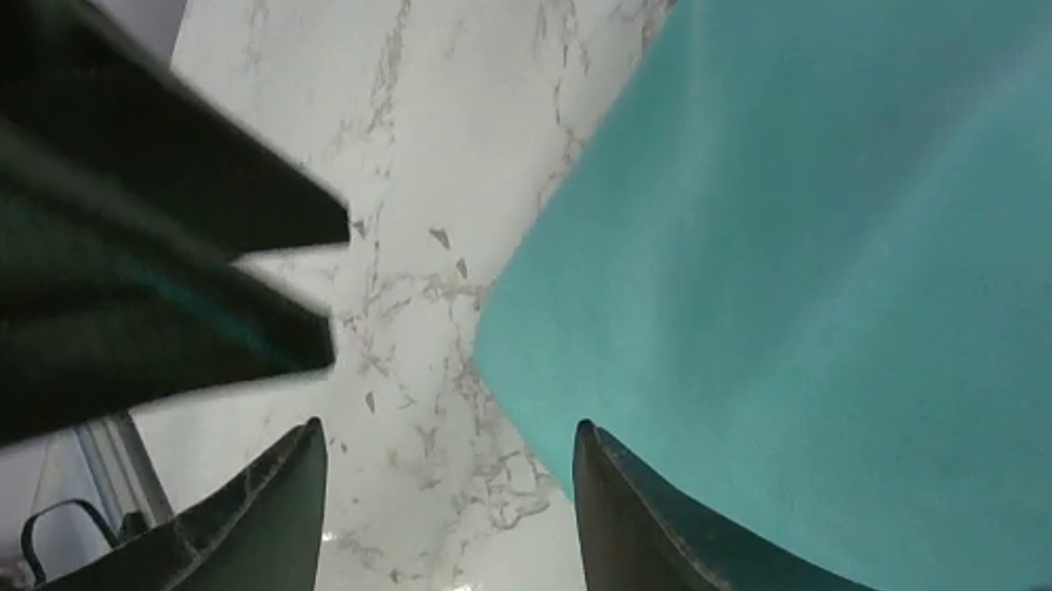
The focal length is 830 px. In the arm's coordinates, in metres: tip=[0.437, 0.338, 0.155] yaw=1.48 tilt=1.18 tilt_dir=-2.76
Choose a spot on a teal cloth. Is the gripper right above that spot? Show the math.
Teal cloth: pixel (830, 268)
Going straight down, the gripper lands at: (753, 435)
Gap right in the picture: about 0.024 m
Gap up in the picture: about 0.042 m
Picture right, in the arm's axes = (cos(yaw), sin(yaw)) = (cos(1.48), sin(1.48)) = (0.091, 0.996)
Picture up, in the arm's axes = (-sin(yaw), cos(yaw)) = (-0.996, 0.091)
Move = gap right * picture right + gap up * picture up = 0.024 * (0.091, 0.996) + 0.042 * (-0.996, 0.091) = (-0.040, 0.028) m
Goal = tip + move = (0.437, 0.338) + (-0.040, 0.028) = (0.397, 0.366) m
Length of the move = sqrt((-0.040)^2 + 0.028^2) = 0.049 m
Lined up (within 0.02 m)? 0.049 >= 0.02, so no
